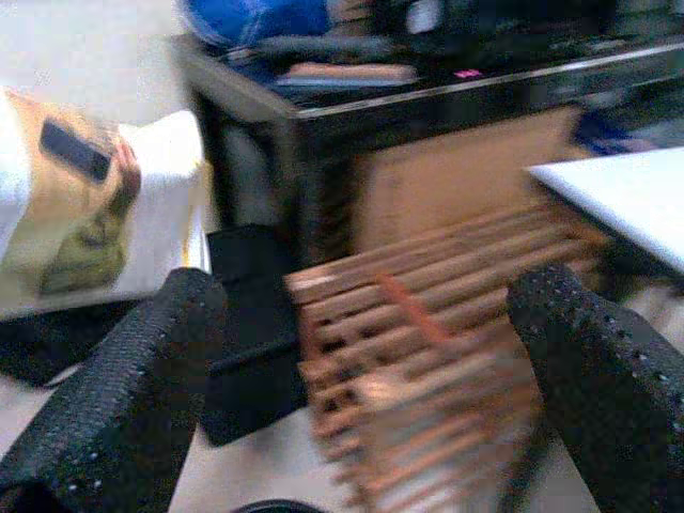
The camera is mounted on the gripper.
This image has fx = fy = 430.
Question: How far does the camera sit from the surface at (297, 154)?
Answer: About 531 mm

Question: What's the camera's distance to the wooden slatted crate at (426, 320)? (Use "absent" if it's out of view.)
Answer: About 508 mm

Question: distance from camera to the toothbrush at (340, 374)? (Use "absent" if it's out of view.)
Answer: absent

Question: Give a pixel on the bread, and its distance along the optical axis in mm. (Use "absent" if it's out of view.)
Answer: absent

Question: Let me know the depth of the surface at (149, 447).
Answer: About 65 mm

